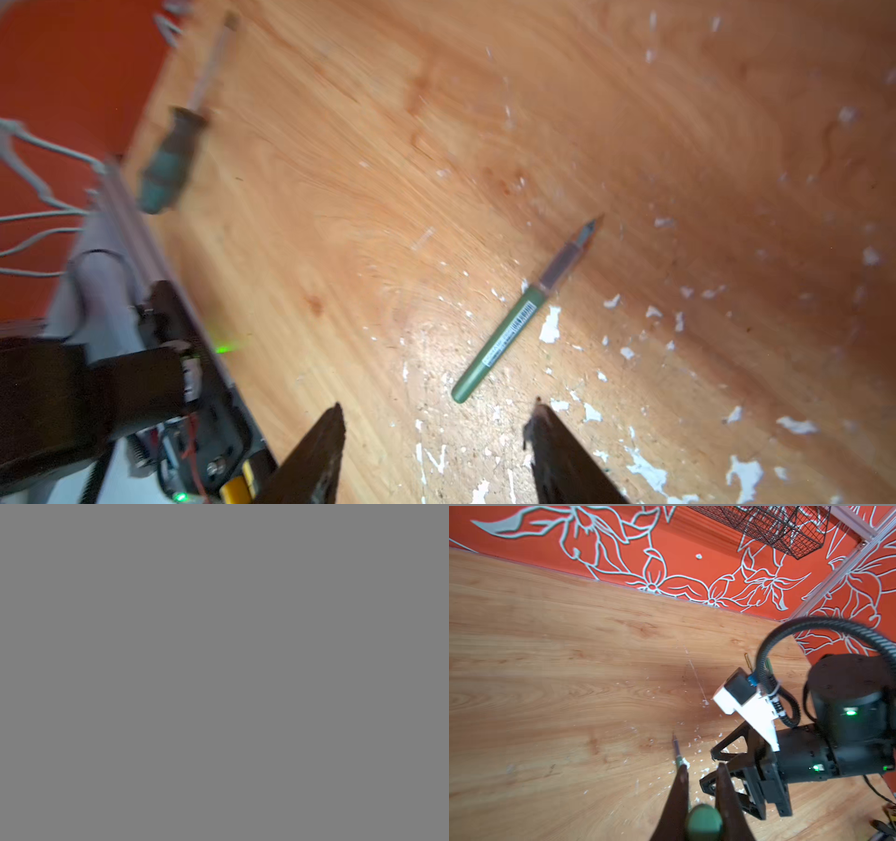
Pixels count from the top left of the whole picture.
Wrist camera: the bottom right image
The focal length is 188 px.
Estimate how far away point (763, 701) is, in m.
0.218
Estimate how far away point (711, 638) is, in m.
0.603
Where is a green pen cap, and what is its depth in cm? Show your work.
Position in the image: (704, 820)
Opposite edges: (686, 822), (722, 822)
Size in the image = 722 - 686 = 36 px
True size ≈ 1.2 cm
Distance from the camera = focal length · true size / size in the image = 188 · 1.2 / 36 = 6.3 cm
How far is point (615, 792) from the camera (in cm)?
29.2
